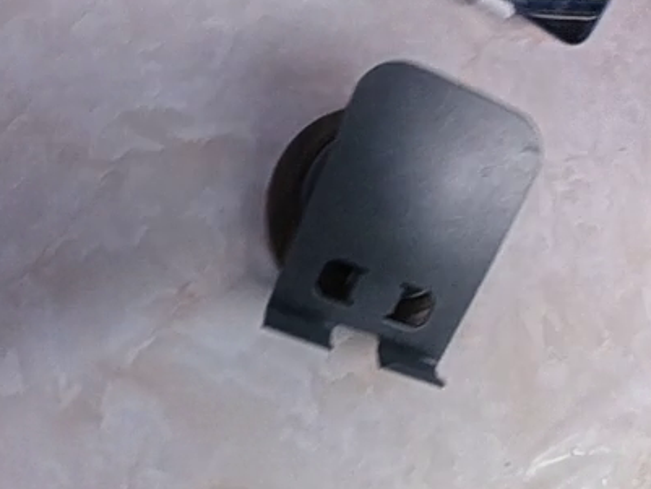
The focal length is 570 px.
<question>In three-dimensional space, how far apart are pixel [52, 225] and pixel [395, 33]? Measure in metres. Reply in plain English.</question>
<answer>Approximately 0.173 meters.</answer>
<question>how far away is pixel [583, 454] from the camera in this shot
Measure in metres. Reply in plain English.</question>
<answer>0.240 meters, roughly.</answer>
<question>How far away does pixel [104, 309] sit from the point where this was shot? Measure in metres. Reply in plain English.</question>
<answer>Roughly 0.199 meters from the viewpoint.</answer>
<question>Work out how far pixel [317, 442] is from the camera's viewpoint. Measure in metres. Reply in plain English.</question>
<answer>Close to 0.210 meters.</answer>
